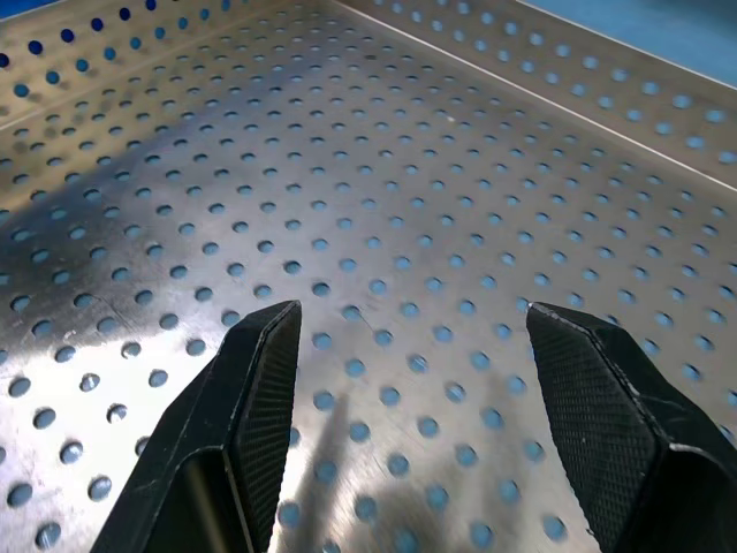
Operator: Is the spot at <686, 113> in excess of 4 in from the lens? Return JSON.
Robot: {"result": true}
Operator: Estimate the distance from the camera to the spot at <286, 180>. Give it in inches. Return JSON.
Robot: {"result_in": 7.8}
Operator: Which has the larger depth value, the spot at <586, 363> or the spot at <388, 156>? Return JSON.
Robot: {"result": "spot at <388, 156>"}
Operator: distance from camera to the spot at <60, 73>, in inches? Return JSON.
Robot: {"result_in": 8.3}
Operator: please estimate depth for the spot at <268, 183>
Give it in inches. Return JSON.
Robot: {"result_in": 7.7}
